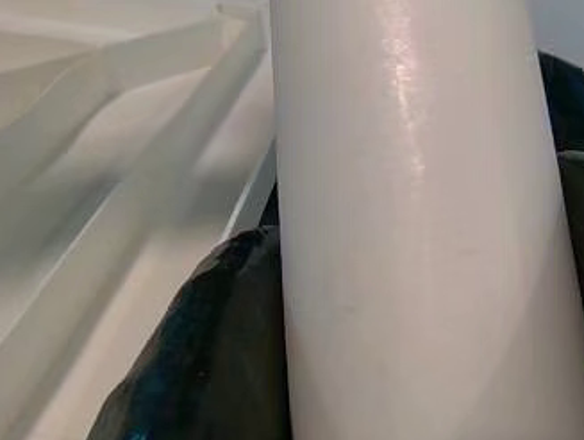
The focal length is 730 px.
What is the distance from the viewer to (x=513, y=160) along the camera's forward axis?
7.8cm

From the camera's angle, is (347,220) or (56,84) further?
(56,84)

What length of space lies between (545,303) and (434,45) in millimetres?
31

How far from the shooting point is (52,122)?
12.26 inches

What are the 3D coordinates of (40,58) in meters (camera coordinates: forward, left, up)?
(0.373, 0.128, 0.083)

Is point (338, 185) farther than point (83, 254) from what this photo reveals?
No

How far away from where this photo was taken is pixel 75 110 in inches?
13.07

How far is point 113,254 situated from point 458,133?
0.172m

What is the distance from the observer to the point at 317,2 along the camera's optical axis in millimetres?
85

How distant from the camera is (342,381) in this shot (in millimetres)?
74

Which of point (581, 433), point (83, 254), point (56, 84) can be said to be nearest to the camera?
point (581, 433)

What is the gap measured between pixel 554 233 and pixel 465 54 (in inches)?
0.88

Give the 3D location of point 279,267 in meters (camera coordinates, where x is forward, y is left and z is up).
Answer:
(0.085, 0.001, -0.005)

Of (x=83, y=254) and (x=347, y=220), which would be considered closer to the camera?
(x=347, y=220)

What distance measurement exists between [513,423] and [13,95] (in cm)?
29.2

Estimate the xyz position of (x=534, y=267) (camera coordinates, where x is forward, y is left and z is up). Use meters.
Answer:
(0.075, -0.026, -0.005)

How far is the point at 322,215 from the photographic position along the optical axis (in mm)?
79

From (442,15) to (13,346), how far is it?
139mm

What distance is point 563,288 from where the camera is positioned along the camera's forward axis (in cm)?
7.6

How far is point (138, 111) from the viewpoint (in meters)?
0.355

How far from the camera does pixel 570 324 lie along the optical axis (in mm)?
75

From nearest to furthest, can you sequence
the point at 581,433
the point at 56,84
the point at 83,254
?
the point at 581,433 → the point at 83,254 → the point at 56,84
